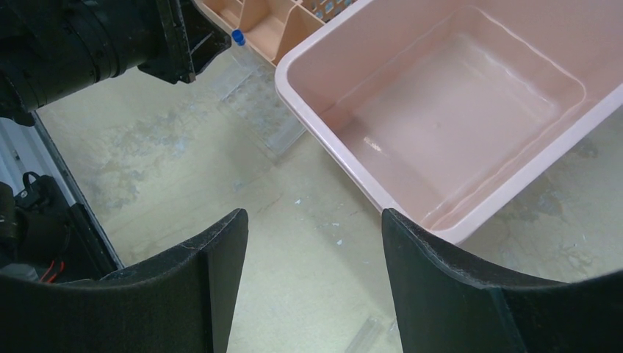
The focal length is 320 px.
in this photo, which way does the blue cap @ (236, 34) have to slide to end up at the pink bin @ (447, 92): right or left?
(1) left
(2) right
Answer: 2
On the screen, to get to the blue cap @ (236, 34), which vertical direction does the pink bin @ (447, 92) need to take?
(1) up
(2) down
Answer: 1
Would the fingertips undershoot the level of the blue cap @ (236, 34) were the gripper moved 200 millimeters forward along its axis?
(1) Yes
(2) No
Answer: 1
